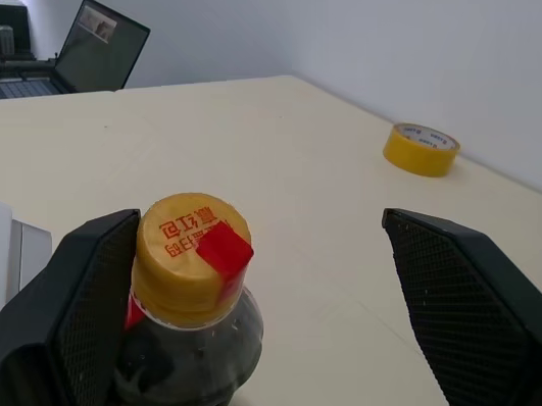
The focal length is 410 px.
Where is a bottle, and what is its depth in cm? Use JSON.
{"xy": [191, 346], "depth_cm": 11.4}
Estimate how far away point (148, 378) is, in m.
0.11
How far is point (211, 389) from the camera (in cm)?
12.0
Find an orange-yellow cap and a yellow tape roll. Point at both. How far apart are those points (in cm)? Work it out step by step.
Orange-yellow cap: pixel (178, 285), depth ≈ 9.1 cm
Yellow tape roll: pixel (421, 150), depth ≈ 49.5 cm
Gap in the image plane ≈ 26.2 cm
Depth gap = 49.5 - 9.1 = 40.4 cm
Straight-line distance = √(gap in the image plane² + depth gap²) = √(26.2² + 40.4²) = 48.2 cm
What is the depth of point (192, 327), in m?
0.11
